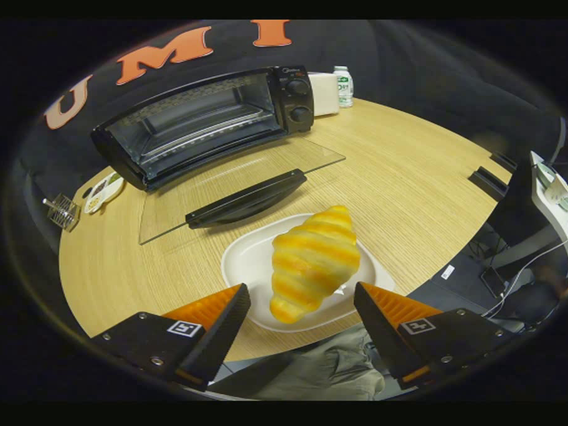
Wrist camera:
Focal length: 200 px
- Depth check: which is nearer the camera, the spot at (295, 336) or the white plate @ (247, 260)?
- the spot at (295, 336)
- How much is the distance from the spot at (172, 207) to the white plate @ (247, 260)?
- 17.1 cm
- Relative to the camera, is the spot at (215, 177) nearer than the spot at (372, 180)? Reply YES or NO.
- NO
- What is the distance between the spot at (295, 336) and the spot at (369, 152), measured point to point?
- 32.5 cm
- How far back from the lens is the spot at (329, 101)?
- 42.7 cm
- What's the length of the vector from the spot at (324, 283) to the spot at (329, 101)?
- 47.9 cm
